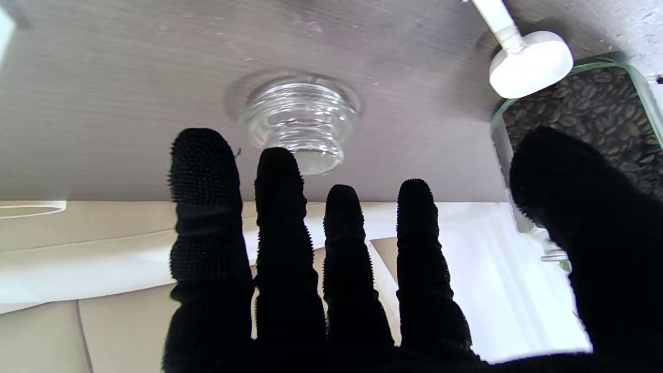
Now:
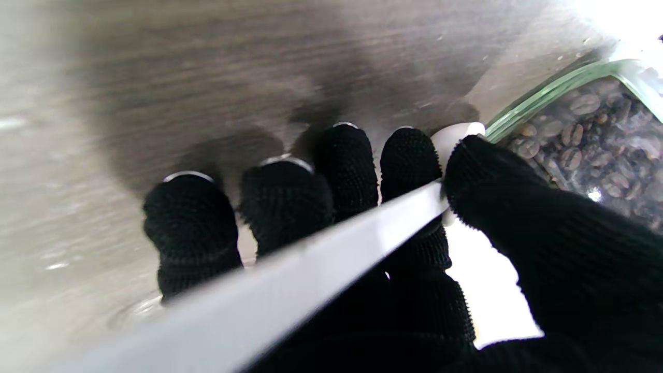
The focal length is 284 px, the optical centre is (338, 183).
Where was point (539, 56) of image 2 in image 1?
[593, 26]
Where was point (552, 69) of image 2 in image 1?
[593, 47]
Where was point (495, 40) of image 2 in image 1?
out of view
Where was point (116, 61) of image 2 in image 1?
out of view
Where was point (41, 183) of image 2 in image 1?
out of view
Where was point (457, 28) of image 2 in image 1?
out of view
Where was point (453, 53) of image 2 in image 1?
out of view
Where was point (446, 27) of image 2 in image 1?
out of view
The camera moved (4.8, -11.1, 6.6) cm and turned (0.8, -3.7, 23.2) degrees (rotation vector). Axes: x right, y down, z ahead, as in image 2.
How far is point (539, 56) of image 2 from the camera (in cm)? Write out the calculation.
In image 1: (593, 26)
Lens distortion: small
With the camera's turn undone = (593, 26) rotated by (-0.8, 3.7, -23.2) degrees = (537, -72)
Shift in y = -72 - 56 = -128 px
Pixels from centre = -72 - 183 = -255 px
Depth = (focal length * move down - pixels from centre * move ahead) / shift = (284 * (-11.1) - (-255) * 6.6) / (-128) = (-3152.4 - (-1683)) / (-128) = -1469.4 / (-128) = 11.5 cm
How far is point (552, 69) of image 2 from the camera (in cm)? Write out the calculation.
In image 1: (593, 47)
Lens distortion: small
With the camera's turn undone = (593, 47) rotated by (-0.8, 3.7, -23.2) degrees = (546, -53)
Shift in y = -53 - 69 = -122 px
Pixels from centre = -53 - 183 = -236 px
Depth = (focal length * move down - pixels from centre * move ahead) / shift = (284 * (-11.1) - (-236) * 6.6) / (-122) = (-3152.4 - (-1557.6)) / (-122) = -1594.8 / (-122) = 13.1 cm
